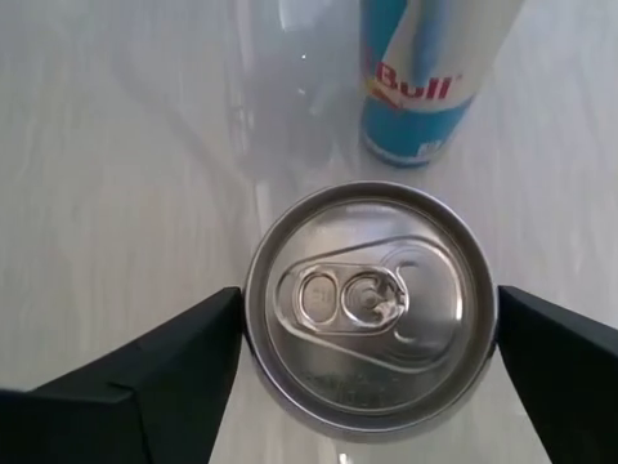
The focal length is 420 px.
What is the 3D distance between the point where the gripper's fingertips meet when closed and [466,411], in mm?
123

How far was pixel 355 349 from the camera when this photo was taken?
0.091 metres

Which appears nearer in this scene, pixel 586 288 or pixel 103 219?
pixel 586 288

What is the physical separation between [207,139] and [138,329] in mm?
108

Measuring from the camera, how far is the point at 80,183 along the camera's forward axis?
9.42 inches

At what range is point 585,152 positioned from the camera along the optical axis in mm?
214

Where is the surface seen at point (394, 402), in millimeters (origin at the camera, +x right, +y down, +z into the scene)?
(19, 37, 89)

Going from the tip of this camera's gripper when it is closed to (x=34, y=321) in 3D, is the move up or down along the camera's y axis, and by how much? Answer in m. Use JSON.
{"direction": "down", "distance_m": 0.028}

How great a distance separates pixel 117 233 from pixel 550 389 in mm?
215

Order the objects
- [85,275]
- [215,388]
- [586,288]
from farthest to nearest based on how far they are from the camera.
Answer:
[85,275] → [586,288] → [215,388]

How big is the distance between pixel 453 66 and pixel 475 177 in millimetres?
95

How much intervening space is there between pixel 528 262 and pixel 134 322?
8.02 inches

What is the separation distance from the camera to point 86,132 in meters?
0.246

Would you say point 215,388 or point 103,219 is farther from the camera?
point 103,219

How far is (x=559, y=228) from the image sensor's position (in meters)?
0.207

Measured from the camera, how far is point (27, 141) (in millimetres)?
249

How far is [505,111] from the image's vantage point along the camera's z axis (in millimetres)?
224

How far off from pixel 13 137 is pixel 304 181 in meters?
0.173

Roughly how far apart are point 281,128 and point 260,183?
0.034 metres

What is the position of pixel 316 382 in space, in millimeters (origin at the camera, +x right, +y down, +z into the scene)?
(2, 33, 91)

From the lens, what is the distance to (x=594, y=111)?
0.718ft

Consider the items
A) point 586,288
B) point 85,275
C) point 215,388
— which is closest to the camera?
point 215,388

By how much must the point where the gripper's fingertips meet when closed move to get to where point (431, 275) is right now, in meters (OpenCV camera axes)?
(0.011, -0.009, -0.015)

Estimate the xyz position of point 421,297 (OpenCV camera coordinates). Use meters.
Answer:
(0.025, 0.015, 0.092)

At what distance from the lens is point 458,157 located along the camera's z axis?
22.1 centimetres

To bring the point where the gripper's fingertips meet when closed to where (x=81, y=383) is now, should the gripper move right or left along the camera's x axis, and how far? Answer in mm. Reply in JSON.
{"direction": "left", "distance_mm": 50}
